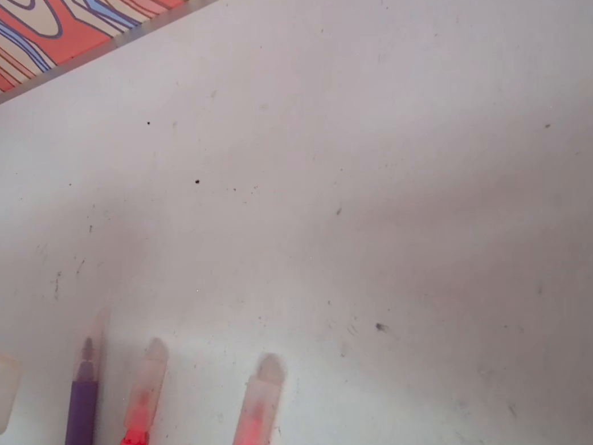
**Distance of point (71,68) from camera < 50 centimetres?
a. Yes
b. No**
a

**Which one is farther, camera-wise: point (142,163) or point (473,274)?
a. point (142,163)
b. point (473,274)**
a

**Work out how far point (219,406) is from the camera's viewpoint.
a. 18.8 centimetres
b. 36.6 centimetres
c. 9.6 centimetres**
a

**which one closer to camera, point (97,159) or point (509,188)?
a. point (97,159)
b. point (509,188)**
b

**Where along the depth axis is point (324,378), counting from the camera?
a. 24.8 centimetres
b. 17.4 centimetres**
b

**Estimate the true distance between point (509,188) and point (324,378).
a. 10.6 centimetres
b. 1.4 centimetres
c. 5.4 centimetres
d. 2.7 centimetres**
a

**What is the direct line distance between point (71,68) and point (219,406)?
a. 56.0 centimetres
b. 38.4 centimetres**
b

